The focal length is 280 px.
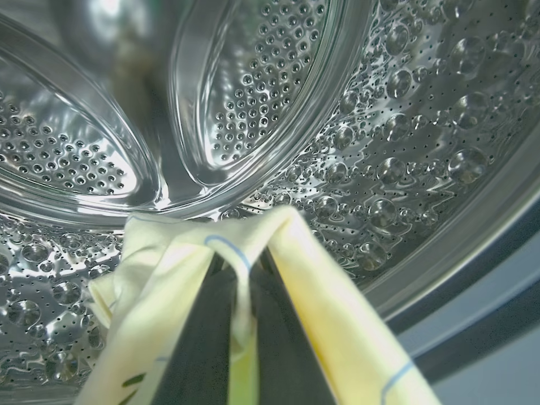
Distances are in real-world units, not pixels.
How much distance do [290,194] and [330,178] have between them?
0.058 m

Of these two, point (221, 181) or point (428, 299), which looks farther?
point (221, 181)

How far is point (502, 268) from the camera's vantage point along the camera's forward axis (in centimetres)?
12.2

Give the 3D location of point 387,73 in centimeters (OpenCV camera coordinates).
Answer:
(11.6, -12.8, 28.1)

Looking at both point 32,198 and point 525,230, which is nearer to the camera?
point 525,230

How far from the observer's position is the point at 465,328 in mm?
127

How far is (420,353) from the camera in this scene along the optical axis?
0.451ft

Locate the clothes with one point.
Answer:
(333, 316)

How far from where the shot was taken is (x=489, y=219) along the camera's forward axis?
13.2 cm

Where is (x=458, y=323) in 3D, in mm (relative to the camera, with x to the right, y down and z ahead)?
(83, 54, 130)

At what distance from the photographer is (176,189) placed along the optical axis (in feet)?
1.218

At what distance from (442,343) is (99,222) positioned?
0.368 metres

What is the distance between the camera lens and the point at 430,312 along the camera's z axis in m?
0.141

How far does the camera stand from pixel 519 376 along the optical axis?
0.110 meters

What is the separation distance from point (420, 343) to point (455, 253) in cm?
4.6

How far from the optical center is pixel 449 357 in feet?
0.420

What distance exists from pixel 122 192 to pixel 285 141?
224mm
